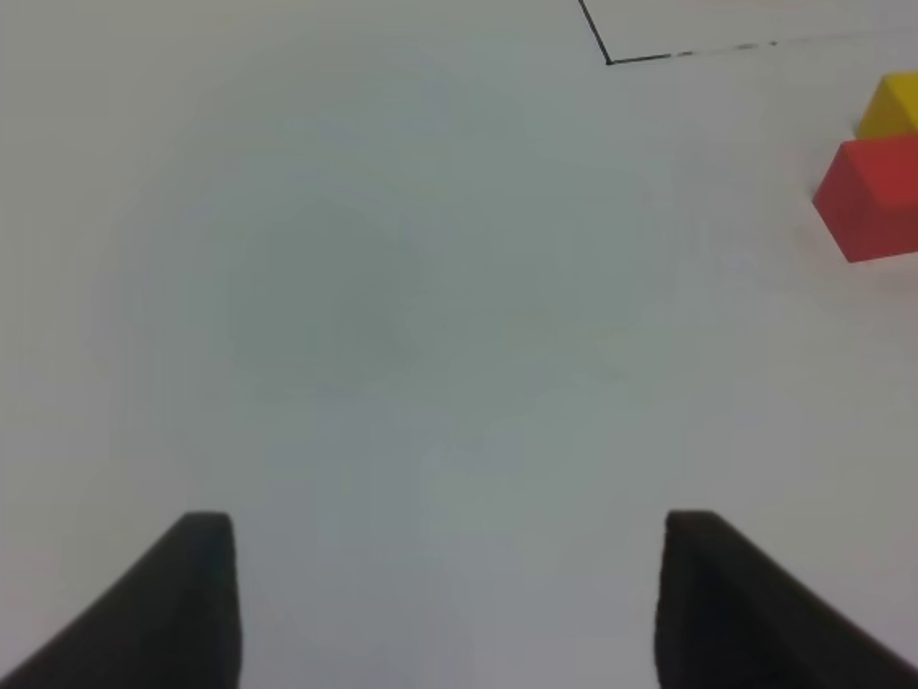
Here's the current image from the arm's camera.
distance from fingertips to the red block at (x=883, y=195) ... 0.373 m
